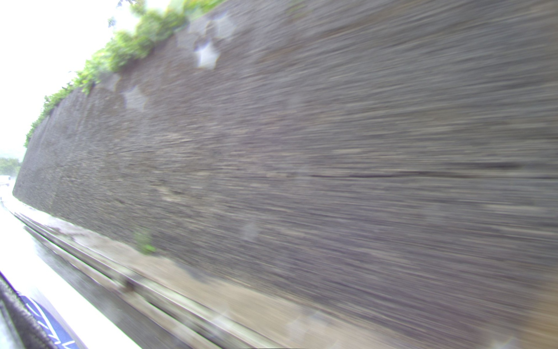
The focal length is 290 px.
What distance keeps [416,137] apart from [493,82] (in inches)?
26.8

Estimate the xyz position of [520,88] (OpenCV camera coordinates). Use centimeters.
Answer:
(186, -62, 220)

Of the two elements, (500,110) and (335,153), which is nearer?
(500,110)

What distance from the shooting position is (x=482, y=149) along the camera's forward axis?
7.48 ft

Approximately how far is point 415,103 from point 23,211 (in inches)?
640

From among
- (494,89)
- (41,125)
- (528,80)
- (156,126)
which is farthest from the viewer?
(41,125)

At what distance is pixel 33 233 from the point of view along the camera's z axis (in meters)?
8.21

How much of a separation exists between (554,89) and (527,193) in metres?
0.75

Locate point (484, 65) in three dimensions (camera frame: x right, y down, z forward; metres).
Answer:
(1.71, -0.86, 2.36)

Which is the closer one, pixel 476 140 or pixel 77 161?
pixel 476 140

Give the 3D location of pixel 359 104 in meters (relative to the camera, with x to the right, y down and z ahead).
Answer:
(0.90, -0.71, 3.09)

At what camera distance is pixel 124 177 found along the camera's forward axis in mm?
6765

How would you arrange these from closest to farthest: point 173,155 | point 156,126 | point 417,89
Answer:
point 417,89
point 173,155
point 156,126

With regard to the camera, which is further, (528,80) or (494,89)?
(494,89)

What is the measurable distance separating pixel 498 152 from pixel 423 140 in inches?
21.3

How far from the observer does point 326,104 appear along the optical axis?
3.36 metres

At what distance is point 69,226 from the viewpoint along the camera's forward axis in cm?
824

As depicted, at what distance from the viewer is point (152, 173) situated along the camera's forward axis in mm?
5890

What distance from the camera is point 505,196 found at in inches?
81.9

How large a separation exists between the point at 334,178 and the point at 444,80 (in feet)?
4.29

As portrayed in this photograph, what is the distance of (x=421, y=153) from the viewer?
2.53 m

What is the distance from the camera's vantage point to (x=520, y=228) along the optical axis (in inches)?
77.4

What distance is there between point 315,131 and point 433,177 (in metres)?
1.36
